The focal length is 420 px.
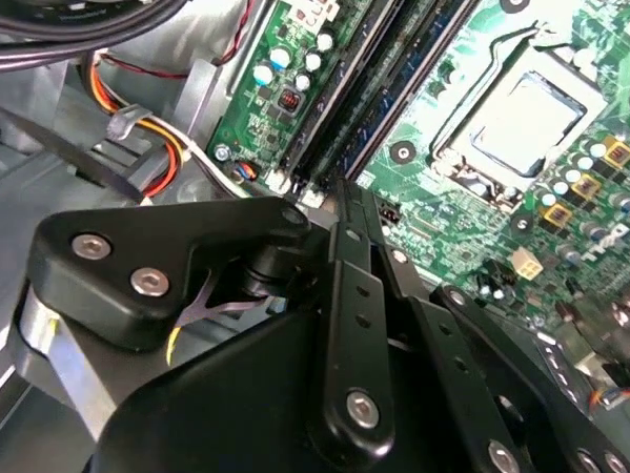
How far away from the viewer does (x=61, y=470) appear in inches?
6.44

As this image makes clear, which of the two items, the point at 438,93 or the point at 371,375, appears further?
the point at 438,93

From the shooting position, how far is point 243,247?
0.344 feet

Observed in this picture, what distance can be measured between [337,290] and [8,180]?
10.7 centimetres

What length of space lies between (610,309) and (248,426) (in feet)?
0.81

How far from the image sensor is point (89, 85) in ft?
0.50

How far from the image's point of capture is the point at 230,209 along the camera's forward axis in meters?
0.11

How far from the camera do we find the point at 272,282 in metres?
0.11

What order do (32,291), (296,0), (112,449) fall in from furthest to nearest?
(296,0) → (32,291) → (112,449)

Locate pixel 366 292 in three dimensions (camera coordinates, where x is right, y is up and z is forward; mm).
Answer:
(12, -13, 96)

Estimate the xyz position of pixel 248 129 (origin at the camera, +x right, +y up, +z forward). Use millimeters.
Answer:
(-31, 50, 194)

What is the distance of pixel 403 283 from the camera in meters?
0.12

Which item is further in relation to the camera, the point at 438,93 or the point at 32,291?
the point at 438,93

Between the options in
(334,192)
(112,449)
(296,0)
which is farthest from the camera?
(334,192)

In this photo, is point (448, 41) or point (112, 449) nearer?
point (112, 449)

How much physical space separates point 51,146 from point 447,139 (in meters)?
0.16

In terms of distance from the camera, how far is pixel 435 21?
0.520 ft

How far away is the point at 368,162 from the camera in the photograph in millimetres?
196

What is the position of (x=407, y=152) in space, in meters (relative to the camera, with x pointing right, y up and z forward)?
(0.044, 0.039, 0.196)

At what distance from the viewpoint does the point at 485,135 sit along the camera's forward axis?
0.607 feet

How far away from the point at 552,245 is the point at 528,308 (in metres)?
0.04

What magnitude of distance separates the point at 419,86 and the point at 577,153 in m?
0.08
